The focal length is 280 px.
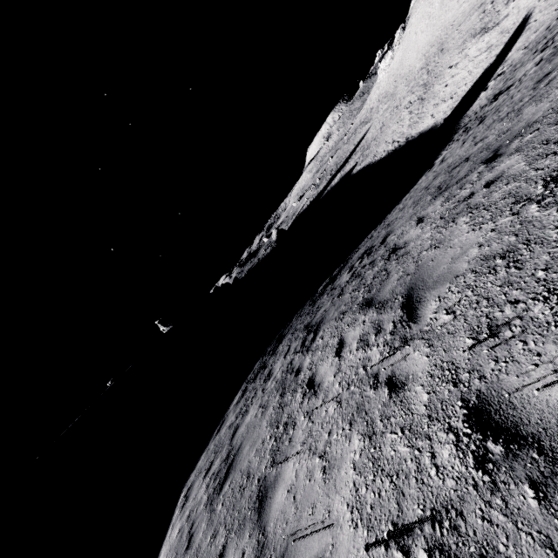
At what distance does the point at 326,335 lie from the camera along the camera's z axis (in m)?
7.13

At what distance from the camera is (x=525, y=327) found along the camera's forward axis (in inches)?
96.0

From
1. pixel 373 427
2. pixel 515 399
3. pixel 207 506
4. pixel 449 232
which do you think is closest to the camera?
pixel 515 399

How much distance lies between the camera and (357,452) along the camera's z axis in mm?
3299

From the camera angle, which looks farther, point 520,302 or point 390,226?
point 390,226

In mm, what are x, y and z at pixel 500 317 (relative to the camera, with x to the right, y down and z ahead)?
(2158, 379, 2725)

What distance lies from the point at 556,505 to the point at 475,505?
1.59 ft

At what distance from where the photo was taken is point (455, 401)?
2568 mm

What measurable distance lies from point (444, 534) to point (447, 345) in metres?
1.69

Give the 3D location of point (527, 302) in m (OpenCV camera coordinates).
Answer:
(2.28, 0.22, 2.57)

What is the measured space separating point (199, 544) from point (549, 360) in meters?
6.66

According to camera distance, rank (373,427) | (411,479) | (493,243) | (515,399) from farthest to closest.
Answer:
(493,243)
(373,427)
(411,479)
(515,399)

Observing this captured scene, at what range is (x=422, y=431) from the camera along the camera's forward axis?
267 centimetres

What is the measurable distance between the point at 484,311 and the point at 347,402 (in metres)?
2.27

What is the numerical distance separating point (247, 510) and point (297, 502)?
1.64 m

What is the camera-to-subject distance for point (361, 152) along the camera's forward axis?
60656 millimetres

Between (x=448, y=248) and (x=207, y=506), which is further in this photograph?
(x=207, y=506)

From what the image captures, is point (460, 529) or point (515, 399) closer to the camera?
point (460, 529)

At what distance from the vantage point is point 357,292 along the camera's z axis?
7.57m

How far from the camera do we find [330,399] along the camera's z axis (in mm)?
4719

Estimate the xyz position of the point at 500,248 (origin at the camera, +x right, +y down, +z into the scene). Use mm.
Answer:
(2676, -363, 3365)

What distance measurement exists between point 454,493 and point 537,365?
45.7 inches

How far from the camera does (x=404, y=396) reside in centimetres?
319
